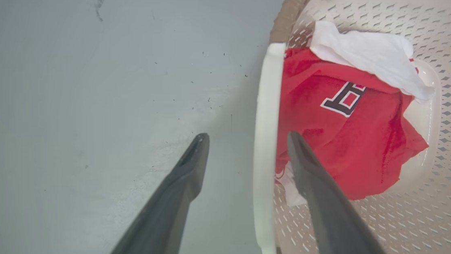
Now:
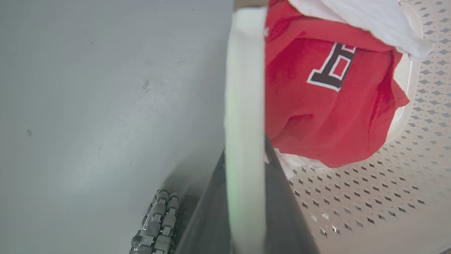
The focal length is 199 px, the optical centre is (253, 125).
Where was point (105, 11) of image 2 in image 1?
[113, 116]
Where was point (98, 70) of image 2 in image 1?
[102, 192]
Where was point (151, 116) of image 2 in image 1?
hidden
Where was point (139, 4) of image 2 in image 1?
[158, 105]
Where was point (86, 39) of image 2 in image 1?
[89, 153]
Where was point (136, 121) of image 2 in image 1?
out of view
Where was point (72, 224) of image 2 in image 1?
out of view
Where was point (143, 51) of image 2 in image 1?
[161, 167]
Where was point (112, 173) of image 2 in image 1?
out of view
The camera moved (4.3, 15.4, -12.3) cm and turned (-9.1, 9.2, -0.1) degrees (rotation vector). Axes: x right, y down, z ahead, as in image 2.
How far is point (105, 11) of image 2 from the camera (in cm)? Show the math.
In image 1: (113, 116)
Lens distortion: too large to triangulate
Depth ≈ 34.1 cm
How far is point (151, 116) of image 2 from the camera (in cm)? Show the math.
In image 1: hidden, so can't triangulate
Depth ≈ 40.3 cm
